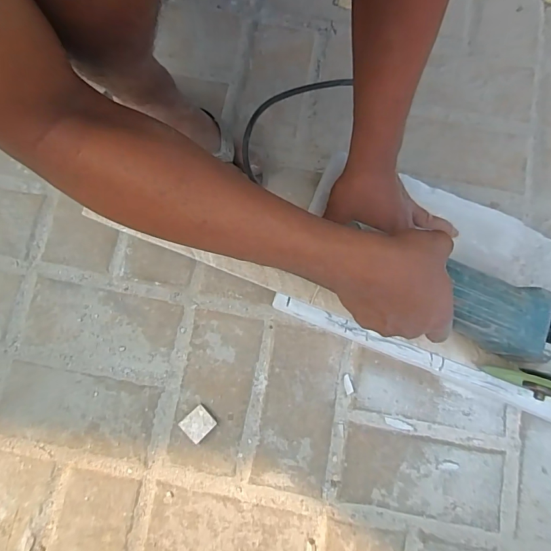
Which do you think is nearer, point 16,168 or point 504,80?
point 16,168

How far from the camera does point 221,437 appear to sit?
478 millimetres

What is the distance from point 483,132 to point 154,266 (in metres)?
0.48

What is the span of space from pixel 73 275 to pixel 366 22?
0.43 metres

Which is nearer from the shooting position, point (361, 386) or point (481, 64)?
point (361, 386)

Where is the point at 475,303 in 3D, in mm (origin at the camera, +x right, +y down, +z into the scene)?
(172, 23, 347)

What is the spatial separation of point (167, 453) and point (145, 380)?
0.09 metres

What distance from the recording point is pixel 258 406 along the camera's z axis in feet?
1.60

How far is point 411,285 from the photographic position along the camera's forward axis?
11.65 inches

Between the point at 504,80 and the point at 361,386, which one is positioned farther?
the point at 504,80

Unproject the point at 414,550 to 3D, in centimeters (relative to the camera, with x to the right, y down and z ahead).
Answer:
(16.1, 32.2, 47.8)

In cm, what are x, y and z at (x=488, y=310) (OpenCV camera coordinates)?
(18.3, 2.9, 34.8)

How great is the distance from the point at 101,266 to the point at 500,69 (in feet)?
2.06

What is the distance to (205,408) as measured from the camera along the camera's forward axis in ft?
1.57

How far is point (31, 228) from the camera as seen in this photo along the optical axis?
49.1cm

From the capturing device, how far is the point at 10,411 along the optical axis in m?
0.46

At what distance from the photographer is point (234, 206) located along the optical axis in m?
0.26

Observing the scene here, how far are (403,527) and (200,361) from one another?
0.31 m

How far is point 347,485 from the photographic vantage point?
1.579ft

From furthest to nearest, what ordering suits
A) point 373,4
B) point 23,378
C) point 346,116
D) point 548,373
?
1. point 346,116
2. point 23,378
3. point 548,373
4. point 373,4

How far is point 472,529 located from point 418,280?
0.37 m

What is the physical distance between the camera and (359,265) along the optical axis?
0.923ft

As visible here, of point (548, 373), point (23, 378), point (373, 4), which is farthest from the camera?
point (23, 378)
